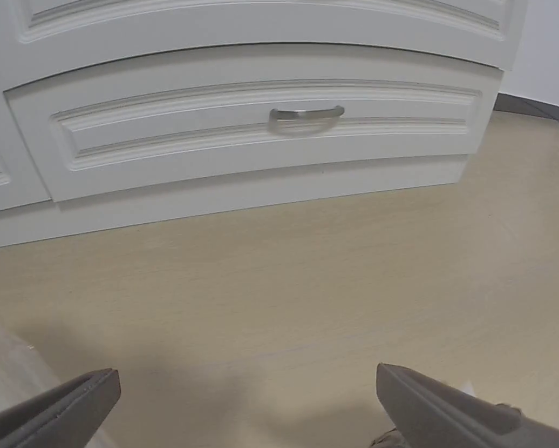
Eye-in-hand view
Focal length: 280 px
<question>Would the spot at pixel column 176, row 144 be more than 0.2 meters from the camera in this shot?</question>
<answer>yep</answer>
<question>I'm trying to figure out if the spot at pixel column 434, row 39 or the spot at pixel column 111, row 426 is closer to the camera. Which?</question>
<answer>the spot at pixel column 111, row 426</answer>
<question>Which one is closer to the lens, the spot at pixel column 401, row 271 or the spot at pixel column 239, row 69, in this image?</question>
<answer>the spot at pixel column 239, row 69</answer>
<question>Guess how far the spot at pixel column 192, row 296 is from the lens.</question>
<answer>approx. 0.343 meters</answer>
